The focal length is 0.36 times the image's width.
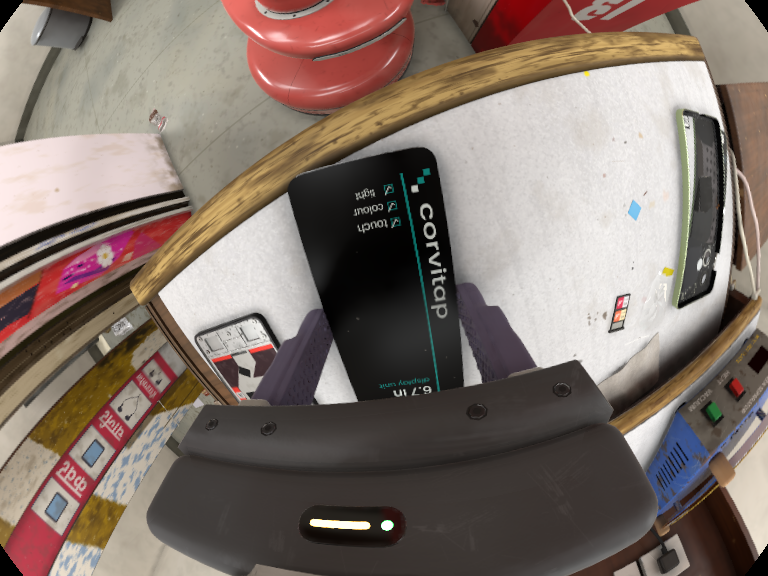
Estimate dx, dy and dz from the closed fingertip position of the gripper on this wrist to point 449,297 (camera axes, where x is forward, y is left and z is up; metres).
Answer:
(-0.009, -0.030, 0.008)

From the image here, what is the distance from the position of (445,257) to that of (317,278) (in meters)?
0.066

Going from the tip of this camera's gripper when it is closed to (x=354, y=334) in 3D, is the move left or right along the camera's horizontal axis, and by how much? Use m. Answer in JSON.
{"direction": "left", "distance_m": 0.021}

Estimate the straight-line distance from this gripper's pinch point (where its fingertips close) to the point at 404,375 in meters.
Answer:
0.044

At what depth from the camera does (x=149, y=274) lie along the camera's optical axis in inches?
6.29

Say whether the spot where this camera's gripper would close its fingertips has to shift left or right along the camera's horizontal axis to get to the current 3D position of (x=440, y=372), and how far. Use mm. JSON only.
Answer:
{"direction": "right", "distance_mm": 31}

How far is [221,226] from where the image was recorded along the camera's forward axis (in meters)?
0.144

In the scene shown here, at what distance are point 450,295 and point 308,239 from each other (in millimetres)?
78

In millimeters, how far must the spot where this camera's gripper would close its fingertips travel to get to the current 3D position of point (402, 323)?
9

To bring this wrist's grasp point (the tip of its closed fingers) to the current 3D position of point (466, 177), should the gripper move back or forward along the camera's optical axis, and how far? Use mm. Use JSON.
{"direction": "back", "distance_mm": 21}

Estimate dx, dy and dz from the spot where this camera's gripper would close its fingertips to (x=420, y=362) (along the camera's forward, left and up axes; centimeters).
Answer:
(1.0, -1.8, -3.1)

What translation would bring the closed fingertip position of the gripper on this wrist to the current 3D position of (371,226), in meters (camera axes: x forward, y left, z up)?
(-0.022, 0.010, 0.042)

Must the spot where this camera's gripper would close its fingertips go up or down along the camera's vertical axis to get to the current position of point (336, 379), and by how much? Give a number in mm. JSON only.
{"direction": "down", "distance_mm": 51}

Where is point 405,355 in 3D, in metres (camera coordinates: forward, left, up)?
(0.160, -0.013, -0.040)

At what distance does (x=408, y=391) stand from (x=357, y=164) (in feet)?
0.453

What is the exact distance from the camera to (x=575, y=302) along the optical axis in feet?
0.508

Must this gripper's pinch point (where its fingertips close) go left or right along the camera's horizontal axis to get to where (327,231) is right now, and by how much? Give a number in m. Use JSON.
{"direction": "left", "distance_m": 0.032}

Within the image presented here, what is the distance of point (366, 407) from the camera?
62 millimetres

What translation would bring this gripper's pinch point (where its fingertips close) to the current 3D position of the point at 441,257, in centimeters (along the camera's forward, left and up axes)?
(-1.7, -2.4, 2.8)

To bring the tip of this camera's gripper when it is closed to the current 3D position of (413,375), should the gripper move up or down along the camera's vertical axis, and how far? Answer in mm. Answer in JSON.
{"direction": "down", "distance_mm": 41}
